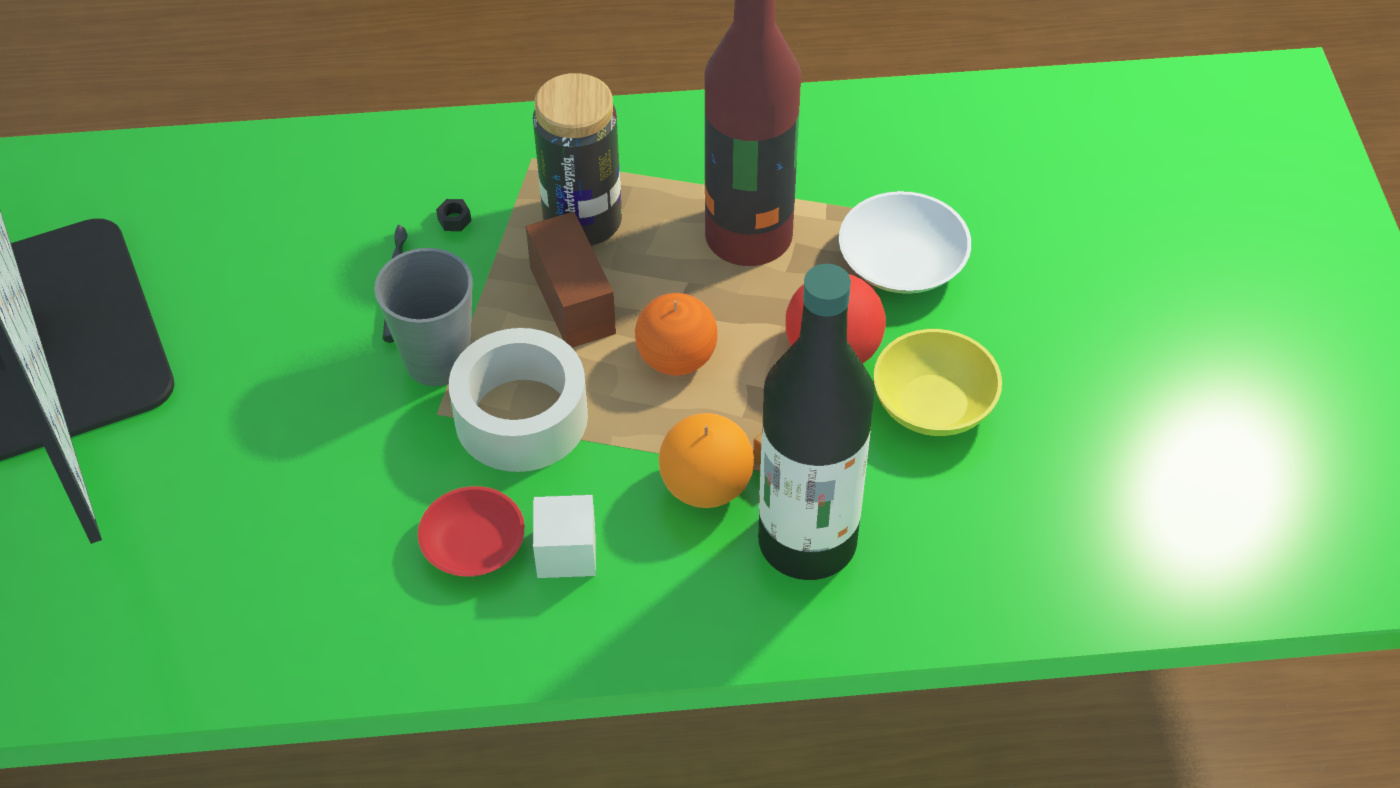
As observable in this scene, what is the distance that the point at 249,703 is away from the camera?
1370 millimetres

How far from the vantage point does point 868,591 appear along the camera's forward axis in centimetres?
142.4

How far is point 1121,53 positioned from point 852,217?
54.14 inches

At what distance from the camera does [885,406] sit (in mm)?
1489

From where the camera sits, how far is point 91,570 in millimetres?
1438

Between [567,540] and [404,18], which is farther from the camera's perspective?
[404,18]

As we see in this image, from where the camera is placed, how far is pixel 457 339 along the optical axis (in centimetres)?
149.9

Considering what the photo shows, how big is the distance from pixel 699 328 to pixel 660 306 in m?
0.036

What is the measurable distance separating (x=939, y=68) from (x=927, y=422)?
1417mm

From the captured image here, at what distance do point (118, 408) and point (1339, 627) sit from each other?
957mm

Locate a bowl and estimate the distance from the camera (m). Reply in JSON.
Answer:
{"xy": [471, 531], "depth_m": 1.453}

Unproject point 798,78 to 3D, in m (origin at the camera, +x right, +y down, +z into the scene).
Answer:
(0.077, -0.246, 1.485)

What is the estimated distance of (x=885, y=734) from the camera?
2167mm

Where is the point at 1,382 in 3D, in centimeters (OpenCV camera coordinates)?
(-56.3, -0.9, 153.4)

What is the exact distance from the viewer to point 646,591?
1.425 metres

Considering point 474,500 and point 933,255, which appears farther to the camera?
point 933,255

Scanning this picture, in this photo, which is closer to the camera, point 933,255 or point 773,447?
point 773,447

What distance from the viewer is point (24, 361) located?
1.192 metres
